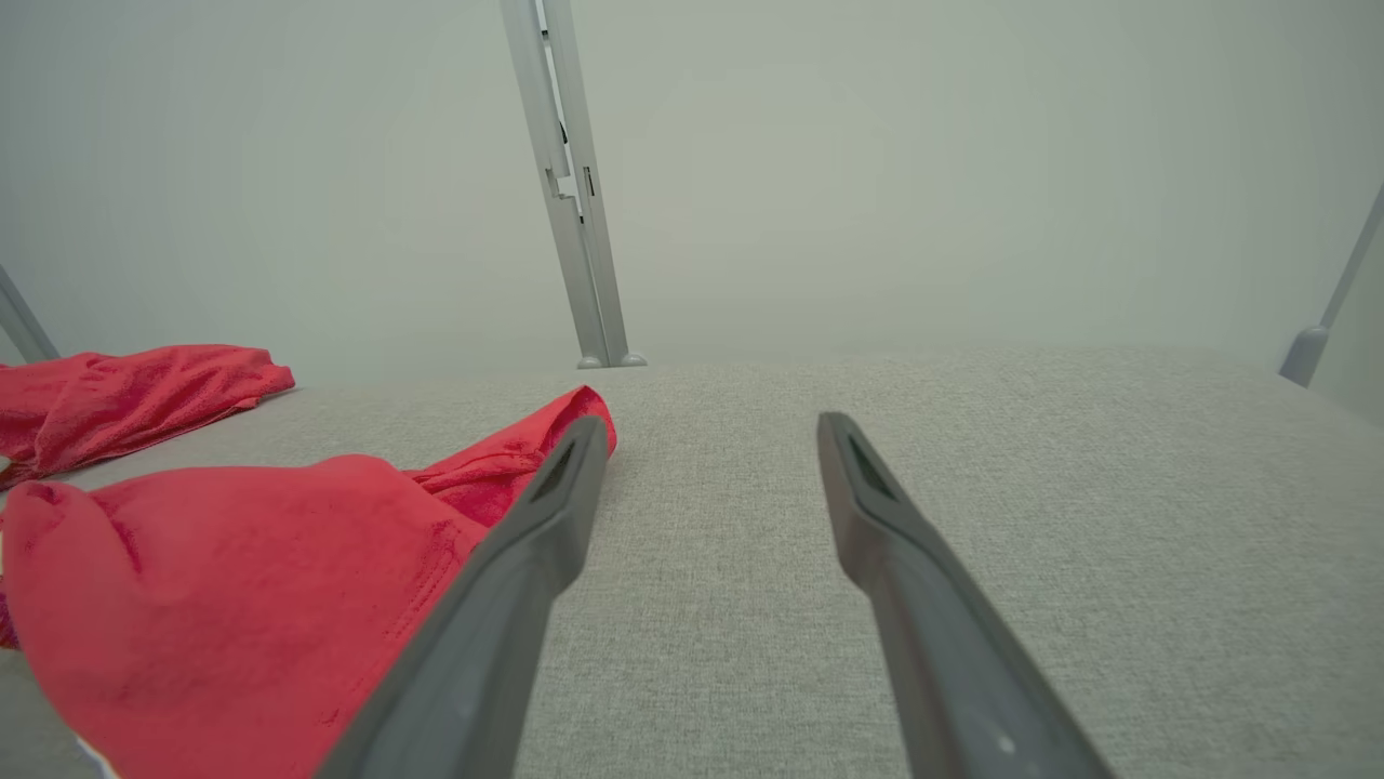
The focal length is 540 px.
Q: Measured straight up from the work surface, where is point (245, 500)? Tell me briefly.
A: It's 55 millimeters up.
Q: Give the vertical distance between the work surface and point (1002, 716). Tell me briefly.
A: It's 135 millimeters up.
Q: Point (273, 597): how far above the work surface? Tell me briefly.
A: It's 34 millimeters up.
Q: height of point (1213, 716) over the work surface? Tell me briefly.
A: Its height is 0 millimeters.
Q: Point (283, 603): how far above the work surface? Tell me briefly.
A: It's 31 millimeters up.
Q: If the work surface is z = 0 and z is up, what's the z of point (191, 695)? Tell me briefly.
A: Its height is 20 millimeters.
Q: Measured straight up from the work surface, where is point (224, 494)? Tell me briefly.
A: Its height is 57 millimeters.
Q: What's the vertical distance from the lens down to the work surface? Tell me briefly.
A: The camera is at 194 millimeters.
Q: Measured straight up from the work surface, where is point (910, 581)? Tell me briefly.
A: Its height is 135 millimeters.
